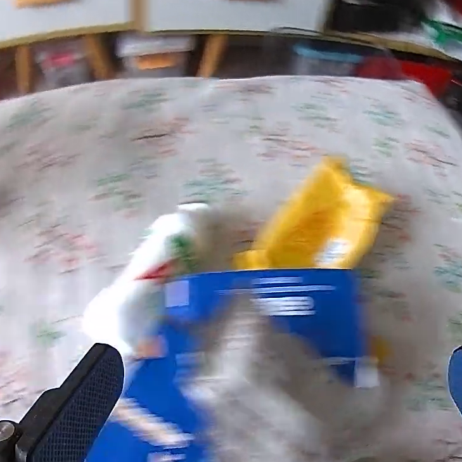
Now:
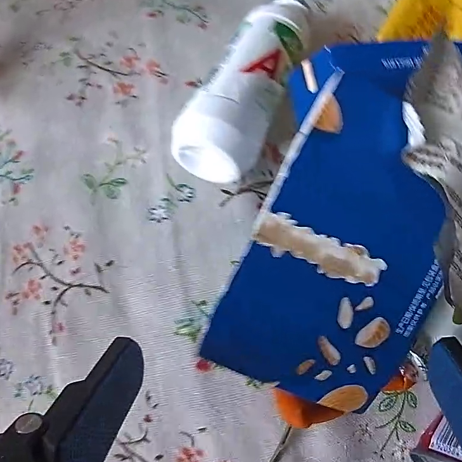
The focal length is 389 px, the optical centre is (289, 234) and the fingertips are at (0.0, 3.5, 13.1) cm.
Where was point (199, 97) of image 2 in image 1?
[107, 293]
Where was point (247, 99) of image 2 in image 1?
[139, 300]
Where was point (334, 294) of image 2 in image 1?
[144, 450]
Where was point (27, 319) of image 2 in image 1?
out of view
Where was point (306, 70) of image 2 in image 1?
[168, 293]
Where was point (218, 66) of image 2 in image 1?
[126, 268]
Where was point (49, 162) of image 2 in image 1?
[11, 306]
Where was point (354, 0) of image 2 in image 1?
[264, 193]
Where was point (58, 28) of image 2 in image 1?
[32, 186]
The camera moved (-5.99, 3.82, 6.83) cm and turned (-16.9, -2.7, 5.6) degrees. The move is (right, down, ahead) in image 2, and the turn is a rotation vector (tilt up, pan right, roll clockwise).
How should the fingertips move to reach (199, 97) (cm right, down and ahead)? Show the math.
Same point in image 1: (107, 293)
Lens distortion: too large to triangulate
Depth: about 15.0 cm
Right of the camera: about -3.7 cm
Down from the camera: about -5.6 cm
From the fingertips = (right, down, depth) - fingertips = (-3.7, -5.6, 15.0) - (0.0, 3.5, 13.1) = (-3.7, -9.1, 1.9) cm
Between the fingers? no
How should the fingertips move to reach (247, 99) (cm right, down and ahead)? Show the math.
Same point in image 1: (139, 300)
Lens distortion: too large to triangulate
Depth: about 15.0 cm
Right of the camera: about -1.7 cm
Down from the camera: about -5.4 cm
From the fingertips = (right, down, depth) - fingertips = (-1.7, -5.4, 15.0) - (0.0, 3.5, 13.1) = (-1.7, -8.9, 1.9) cm
Between the fingers? no
